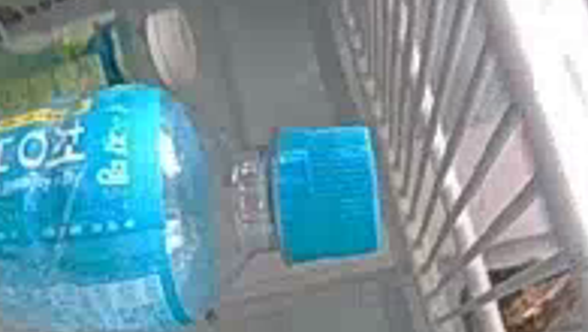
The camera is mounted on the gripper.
| the point at <170, 276> observed depth (mm) | 107 |
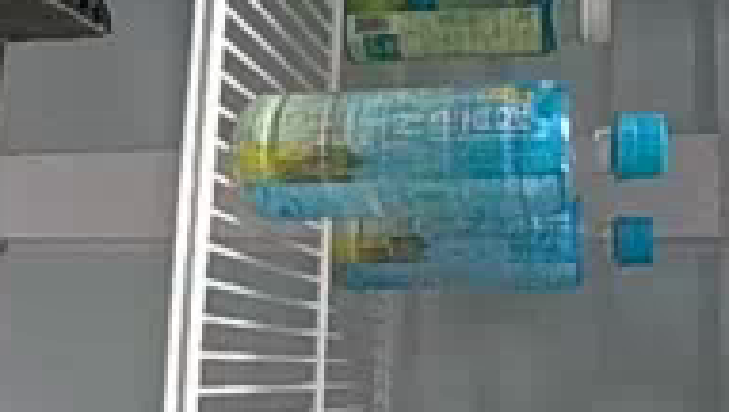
| the point at <513, 5> observed depth (mm) | 544 |
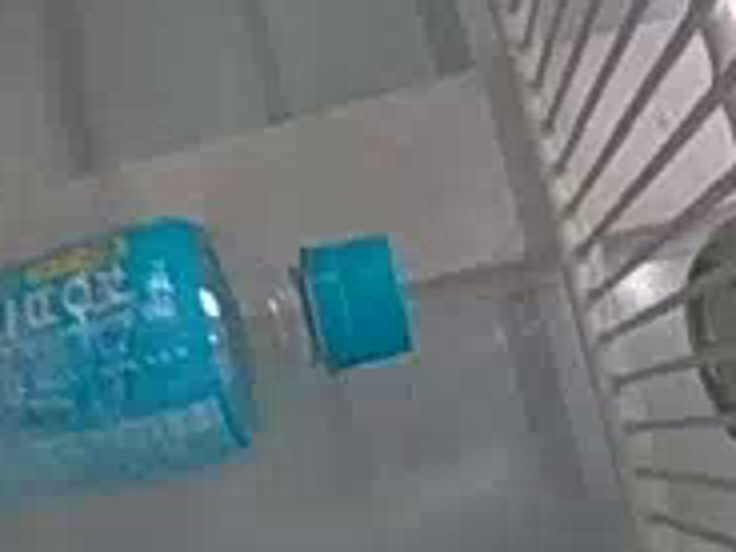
| the point at <518, 450> observed depth (mm) | 370 |
